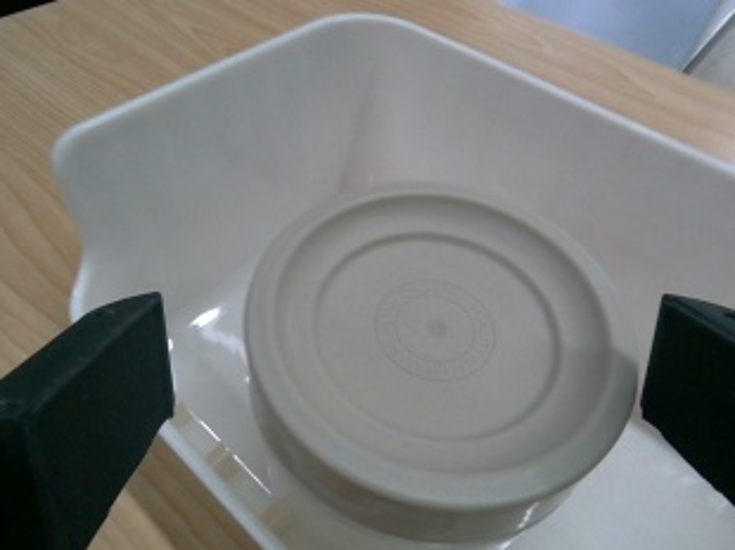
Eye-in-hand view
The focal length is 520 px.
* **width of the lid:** 7 cm
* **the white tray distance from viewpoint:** 21 cm
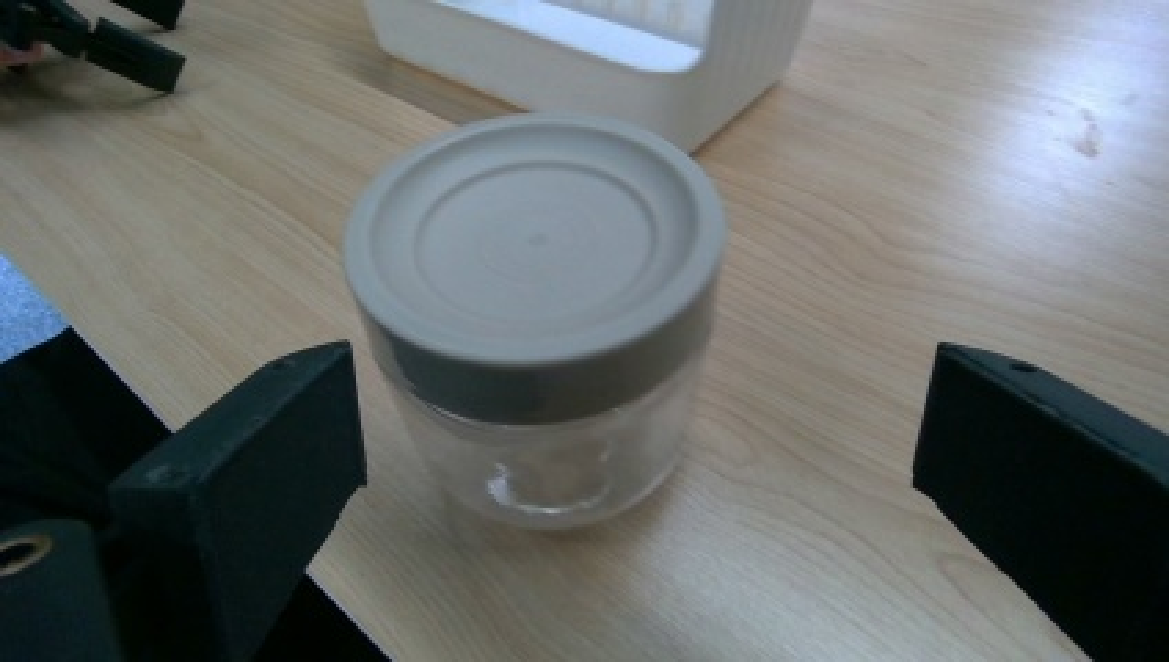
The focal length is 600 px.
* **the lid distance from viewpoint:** 13 cm
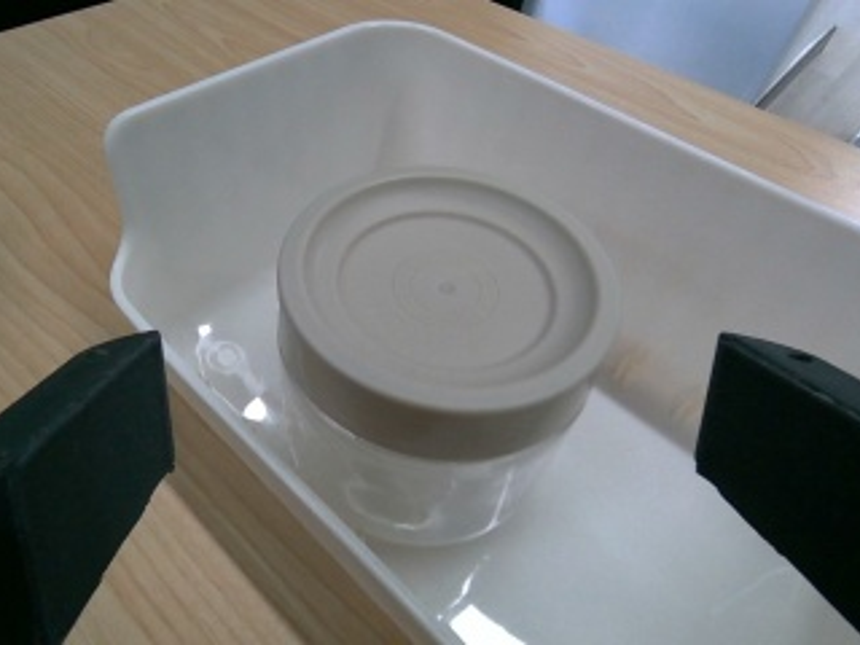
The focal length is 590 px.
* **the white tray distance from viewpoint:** 18 cm
